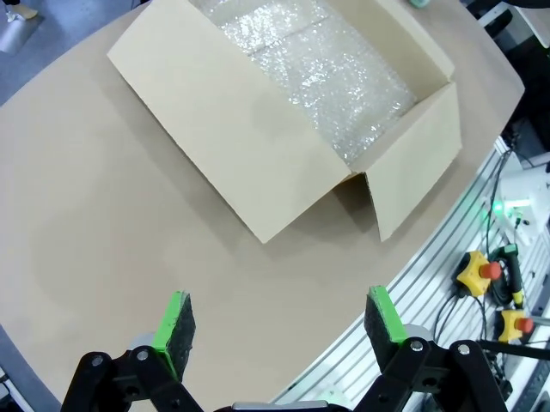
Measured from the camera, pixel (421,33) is 0.43 metres away.
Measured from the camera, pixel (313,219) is 0.42 metres away.
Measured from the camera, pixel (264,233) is 0.36 metres away.
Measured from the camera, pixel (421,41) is 0.40 metres away.
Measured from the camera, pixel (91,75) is 0.37 metres away.
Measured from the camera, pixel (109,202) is 0.36 metres away.
